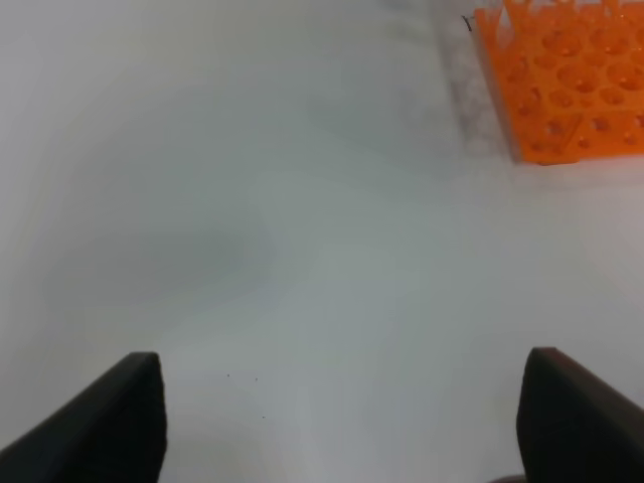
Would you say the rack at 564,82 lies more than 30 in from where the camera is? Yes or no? no
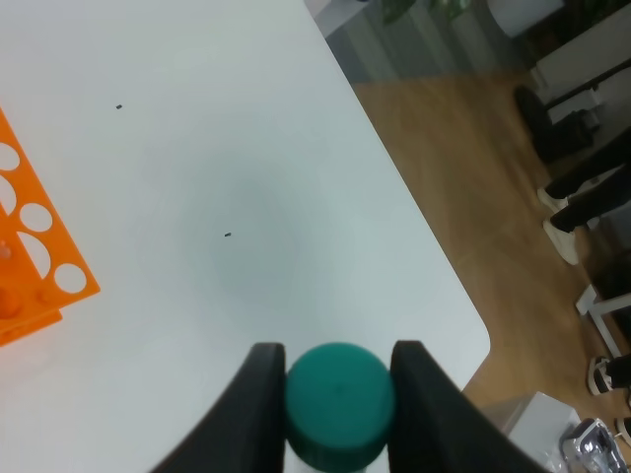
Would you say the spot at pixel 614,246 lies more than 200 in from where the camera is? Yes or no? no
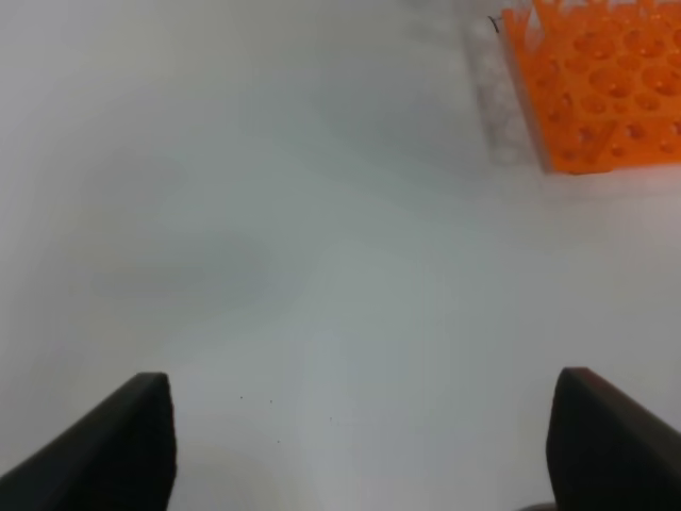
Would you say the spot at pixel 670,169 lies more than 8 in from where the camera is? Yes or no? yes
